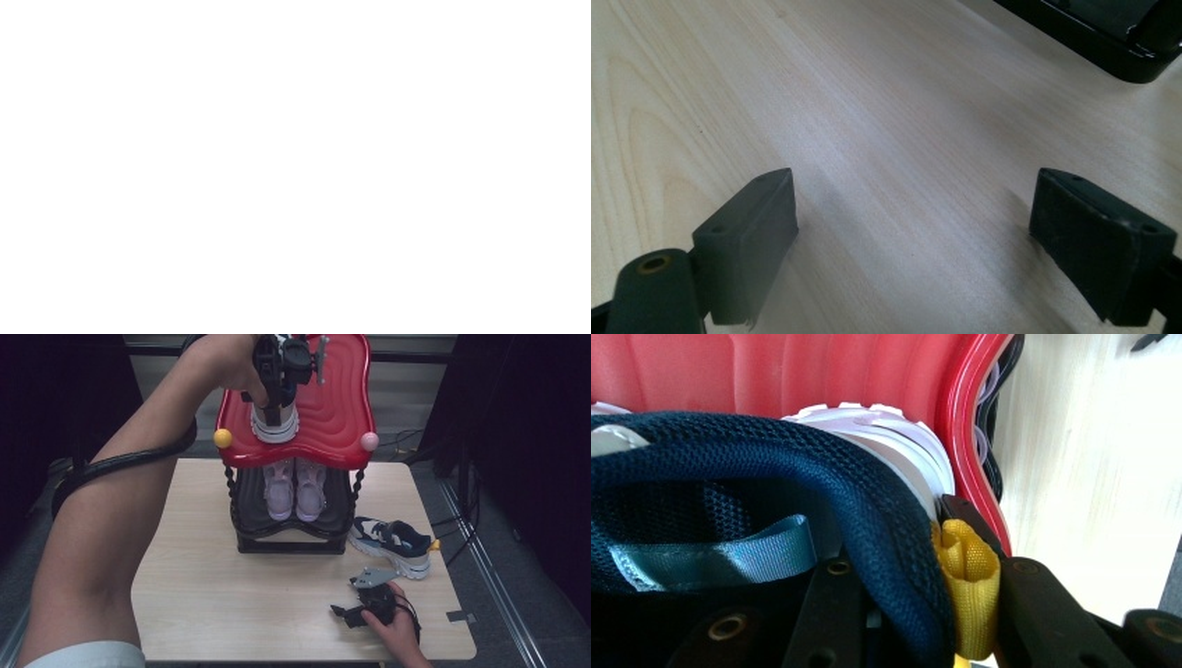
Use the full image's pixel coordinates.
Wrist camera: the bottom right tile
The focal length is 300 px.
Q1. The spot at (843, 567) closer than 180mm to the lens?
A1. Yes

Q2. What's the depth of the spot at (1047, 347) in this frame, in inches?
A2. Around 15.1in

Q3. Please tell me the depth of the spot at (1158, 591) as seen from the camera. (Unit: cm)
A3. Around 41.5cm

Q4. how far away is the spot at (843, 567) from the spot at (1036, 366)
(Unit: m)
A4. Around 0.425m

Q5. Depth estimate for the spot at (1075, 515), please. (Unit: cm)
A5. Around 42.4cm

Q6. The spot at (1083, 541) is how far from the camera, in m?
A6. Around 0.428m

